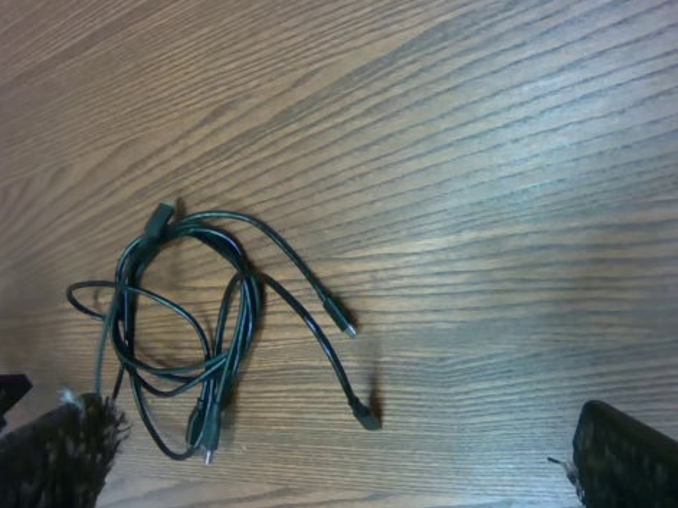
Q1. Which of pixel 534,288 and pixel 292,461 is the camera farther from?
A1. Pixel 292,461.

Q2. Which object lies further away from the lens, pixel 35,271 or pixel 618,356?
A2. Pixel 35,271.

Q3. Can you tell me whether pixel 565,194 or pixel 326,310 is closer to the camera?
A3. Pixel 565,194.

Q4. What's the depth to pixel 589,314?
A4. 0.244m.

